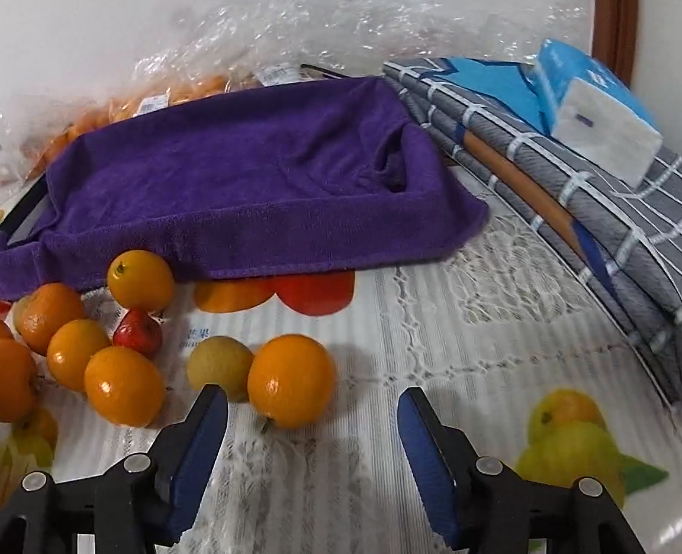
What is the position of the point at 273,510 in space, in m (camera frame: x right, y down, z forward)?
(-0.022, 0.080, 0.105)

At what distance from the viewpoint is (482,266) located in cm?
17.9

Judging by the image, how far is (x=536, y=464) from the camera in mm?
108

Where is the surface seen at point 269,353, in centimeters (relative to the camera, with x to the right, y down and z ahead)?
(-2.5, 2.6, 12.2)

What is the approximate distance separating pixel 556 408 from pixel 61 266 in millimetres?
265

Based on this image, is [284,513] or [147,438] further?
[147,438]

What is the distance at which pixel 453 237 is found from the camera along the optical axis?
178 millimetres

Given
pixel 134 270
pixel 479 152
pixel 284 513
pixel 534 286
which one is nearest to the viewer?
pixel 284 513

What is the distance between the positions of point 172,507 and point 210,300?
0.419 ft

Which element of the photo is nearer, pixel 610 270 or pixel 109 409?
pixel 109 409

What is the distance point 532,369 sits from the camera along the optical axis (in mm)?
136

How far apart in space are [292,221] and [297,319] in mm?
45

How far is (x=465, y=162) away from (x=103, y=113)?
1.507 feet

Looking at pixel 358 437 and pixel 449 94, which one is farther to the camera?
pixel 449 94

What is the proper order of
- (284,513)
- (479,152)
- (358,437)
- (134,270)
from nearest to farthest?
1. (284,513)
2. (358,437)
3. (134,270)
4. (479,152)

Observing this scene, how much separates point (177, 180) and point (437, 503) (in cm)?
27.3

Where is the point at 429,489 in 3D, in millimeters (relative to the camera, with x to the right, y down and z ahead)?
(23, 53, 79)

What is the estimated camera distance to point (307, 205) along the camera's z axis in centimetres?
16.2

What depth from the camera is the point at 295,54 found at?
0.351m

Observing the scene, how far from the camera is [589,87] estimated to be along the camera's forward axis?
182 mm

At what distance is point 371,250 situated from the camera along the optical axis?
17.2 centimetres

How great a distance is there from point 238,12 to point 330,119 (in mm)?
254

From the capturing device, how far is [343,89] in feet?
0.980
